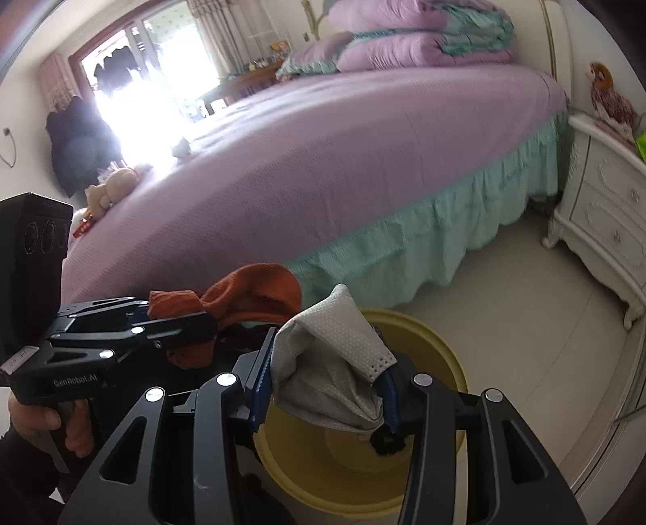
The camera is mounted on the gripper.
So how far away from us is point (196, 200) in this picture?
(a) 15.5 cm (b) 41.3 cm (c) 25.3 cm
c

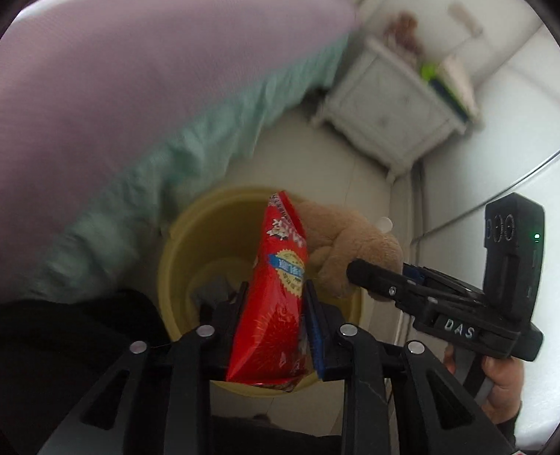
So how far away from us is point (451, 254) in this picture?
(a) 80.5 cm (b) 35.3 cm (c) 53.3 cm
c

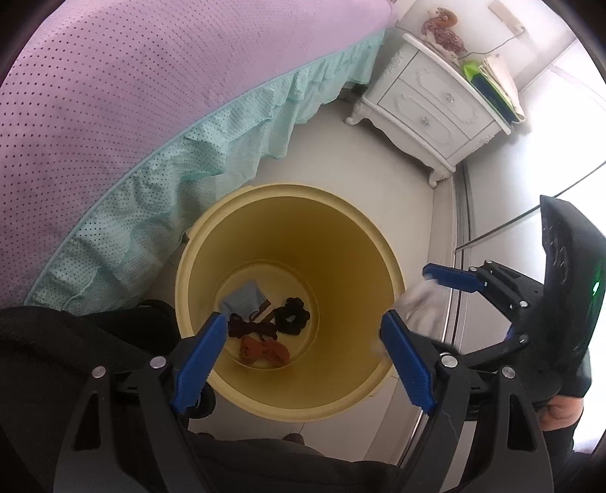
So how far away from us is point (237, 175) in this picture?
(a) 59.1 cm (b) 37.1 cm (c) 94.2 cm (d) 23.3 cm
b

